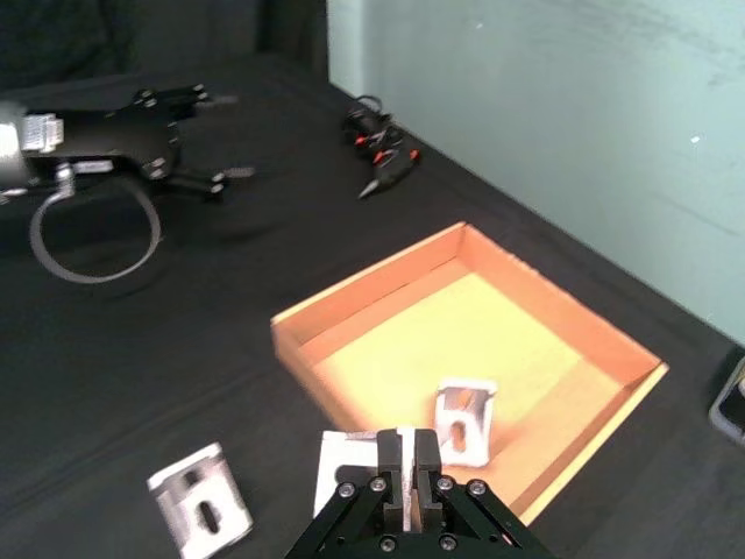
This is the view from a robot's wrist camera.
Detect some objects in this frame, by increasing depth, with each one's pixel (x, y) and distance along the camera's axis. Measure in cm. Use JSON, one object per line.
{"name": "black device", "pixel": [453, 521], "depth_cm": 11.3}
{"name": "black device", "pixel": [43, 151], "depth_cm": 30.8}
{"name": "orange wooden tray", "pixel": [375, 348], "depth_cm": 36.1}
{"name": "black device", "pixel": [373, 132], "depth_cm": 54.2}

